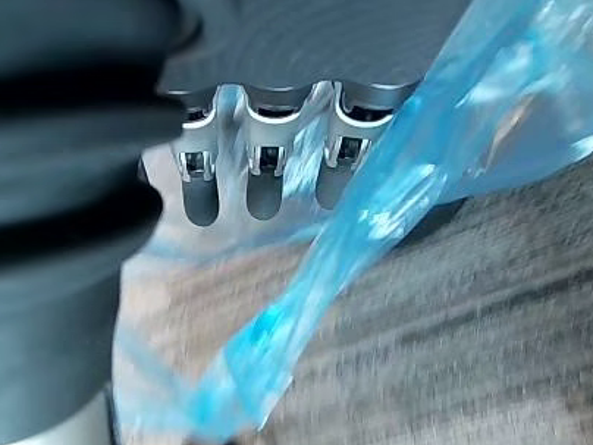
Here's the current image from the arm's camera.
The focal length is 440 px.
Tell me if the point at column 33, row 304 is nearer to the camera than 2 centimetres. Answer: No.
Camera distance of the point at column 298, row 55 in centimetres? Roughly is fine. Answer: Approx. 7 centimetres.
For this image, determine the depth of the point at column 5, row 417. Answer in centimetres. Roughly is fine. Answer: Approx. 6 centimetres.
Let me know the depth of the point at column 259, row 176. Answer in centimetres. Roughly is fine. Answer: Approx. 15 centimetres.
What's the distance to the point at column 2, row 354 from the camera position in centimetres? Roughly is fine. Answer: Approx. 6 centimetres.
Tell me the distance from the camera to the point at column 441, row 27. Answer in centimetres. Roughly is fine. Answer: Approx. 7 centimetres.
